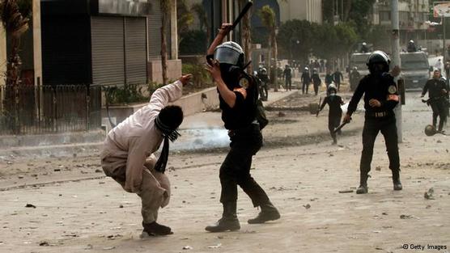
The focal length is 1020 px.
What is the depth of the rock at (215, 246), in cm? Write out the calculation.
Edges: (207, 247), (222, 244)
Real size ≈ 11.9 cm
Size in pixels = √((222 − 207)² + (247 − 244)²) = 15 px
Distance = focal length × real size / size in pixels = 1020 × 11.9 / 15 = 809.2 cm
